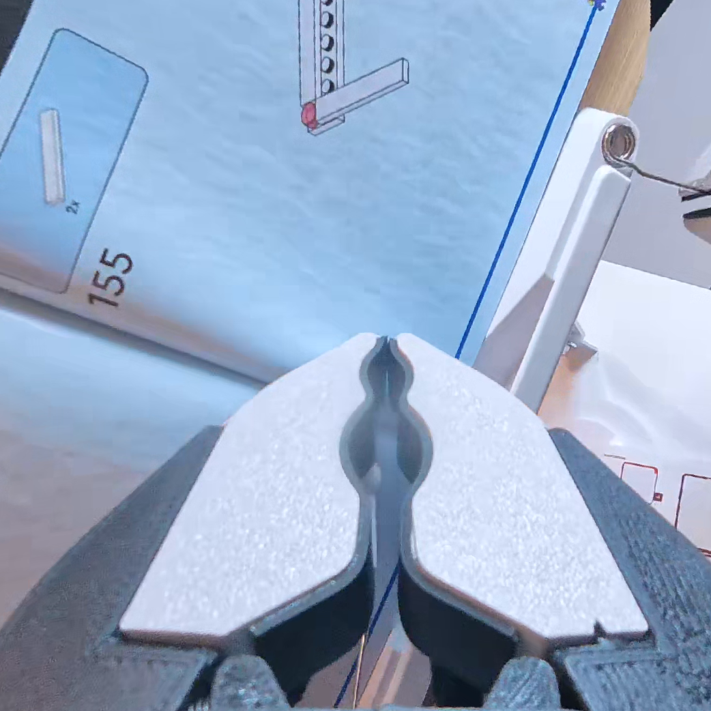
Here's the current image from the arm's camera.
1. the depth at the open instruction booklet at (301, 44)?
4.8 inches
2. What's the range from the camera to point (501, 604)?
2.5 inches
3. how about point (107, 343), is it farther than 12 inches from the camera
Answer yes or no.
no
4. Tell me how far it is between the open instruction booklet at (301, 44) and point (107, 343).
3.1 inches
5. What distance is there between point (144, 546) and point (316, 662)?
1.1 inches
